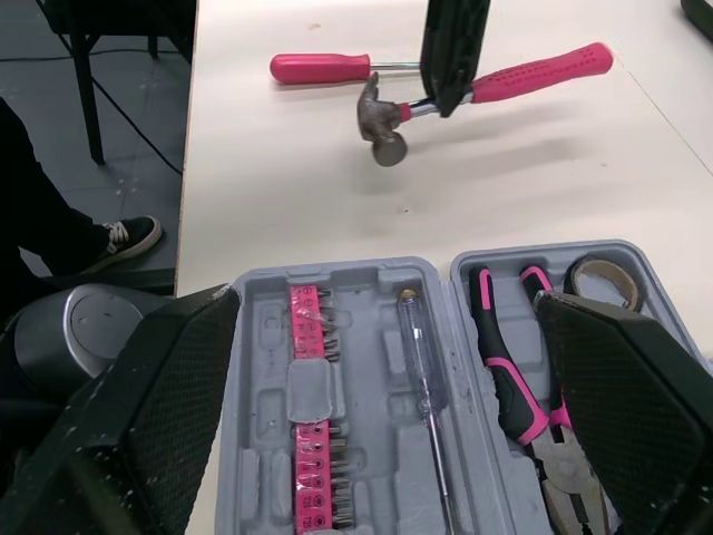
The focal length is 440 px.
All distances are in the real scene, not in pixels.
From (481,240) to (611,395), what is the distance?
219 mm

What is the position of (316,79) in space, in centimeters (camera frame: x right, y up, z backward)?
(-3.5, 16.1, -37.0)

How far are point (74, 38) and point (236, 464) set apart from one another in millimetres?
1239

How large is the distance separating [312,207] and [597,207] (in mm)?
196

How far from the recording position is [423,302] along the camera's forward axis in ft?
0.791

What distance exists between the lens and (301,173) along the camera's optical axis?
0.319 m

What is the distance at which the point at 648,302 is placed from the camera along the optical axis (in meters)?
0.242

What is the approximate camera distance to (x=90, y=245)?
3.318 feet

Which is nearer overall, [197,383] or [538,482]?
[197,383]

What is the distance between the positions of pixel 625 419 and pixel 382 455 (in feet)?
0.513

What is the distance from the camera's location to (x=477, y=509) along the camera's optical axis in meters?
0.184

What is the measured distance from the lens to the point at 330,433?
0.674ft

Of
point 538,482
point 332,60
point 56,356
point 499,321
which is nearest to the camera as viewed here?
point 538,482

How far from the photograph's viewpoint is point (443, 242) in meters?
0.284

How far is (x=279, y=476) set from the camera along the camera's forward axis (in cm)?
19.3

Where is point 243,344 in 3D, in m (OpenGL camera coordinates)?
(-0.060, -0.040, -0.227)

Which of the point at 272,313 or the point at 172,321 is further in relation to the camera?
the point at 272,313

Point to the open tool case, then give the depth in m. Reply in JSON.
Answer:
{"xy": [262, 333], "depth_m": 0.243}
